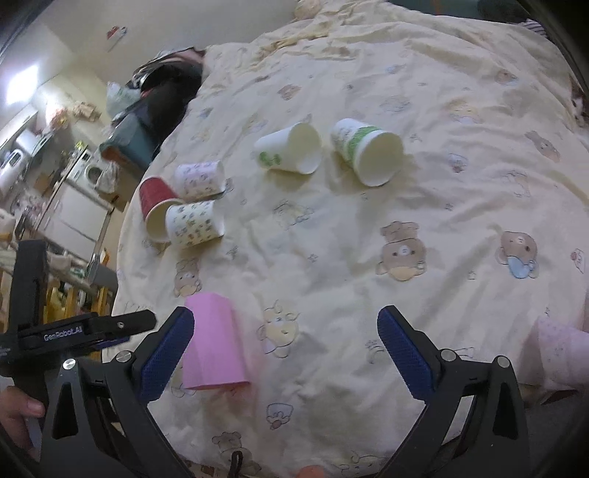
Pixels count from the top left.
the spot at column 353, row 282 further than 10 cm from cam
yes

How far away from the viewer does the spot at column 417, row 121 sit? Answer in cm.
The spot at column 417, row 121 lies at roughly 25.5 cm from the camera.

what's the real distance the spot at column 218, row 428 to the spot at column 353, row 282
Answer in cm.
Between the spot at column 218, row 428 and the spot at column 353, row 282, the distance is 22.4 cm.

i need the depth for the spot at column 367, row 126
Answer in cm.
The spot at column 367, row 126 appears at a camera distance of 22.8 cm.

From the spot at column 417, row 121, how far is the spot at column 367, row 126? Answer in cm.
The Euclidean distance from the spot at column 417, row 121 to the spot at column 367, row 126 measures 10.9 cm.

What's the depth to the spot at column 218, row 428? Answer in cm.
In this image, the depth of the spot at column 218, row 428 is roughly 18.3 cm.

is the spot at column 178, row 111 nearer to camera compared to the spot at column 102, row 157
no

